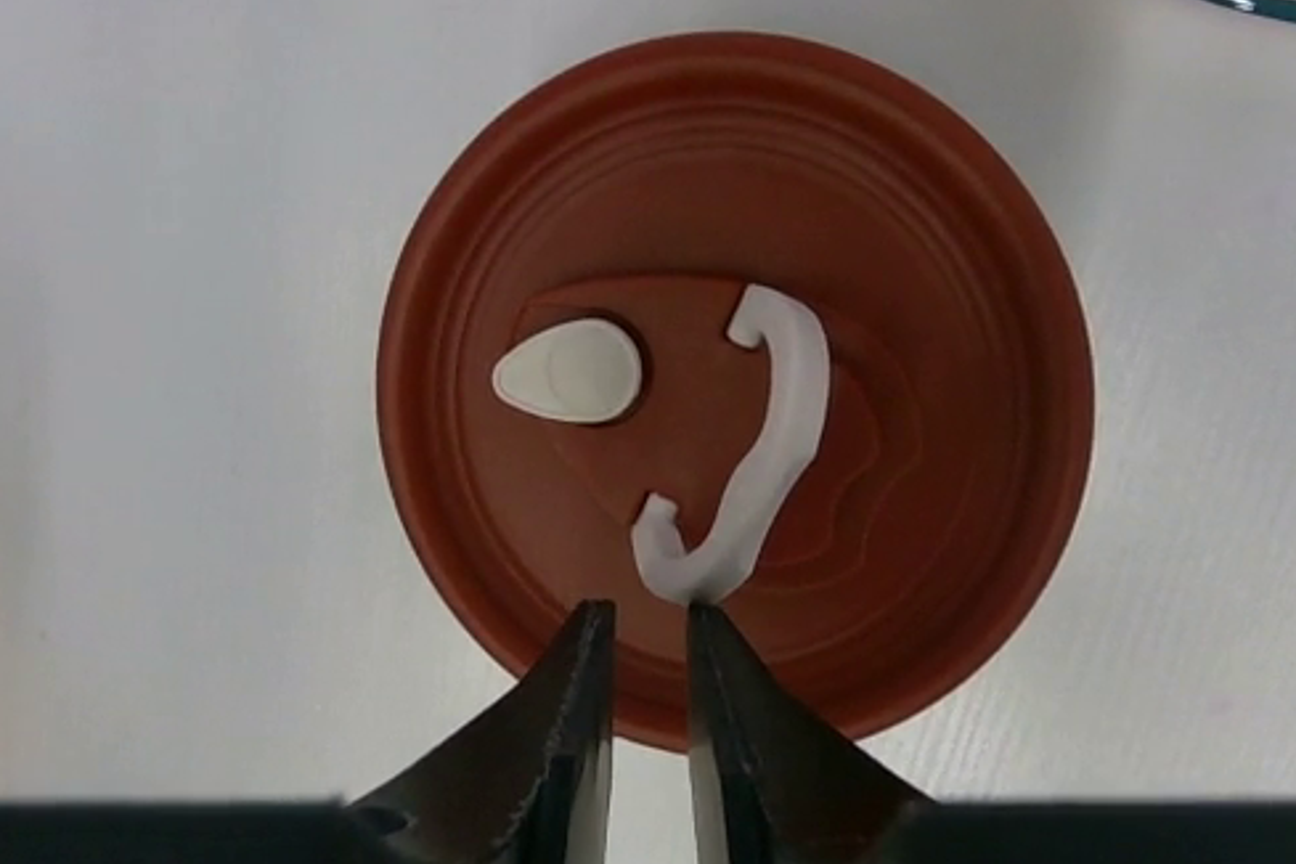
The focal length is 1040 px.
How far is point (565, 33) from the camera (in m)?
0.215
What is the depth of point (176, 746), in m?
0.284
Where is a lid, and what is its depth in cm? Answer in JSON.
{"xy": [682, 170], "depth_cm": 15.3}
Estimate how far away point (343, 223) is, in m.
0.238
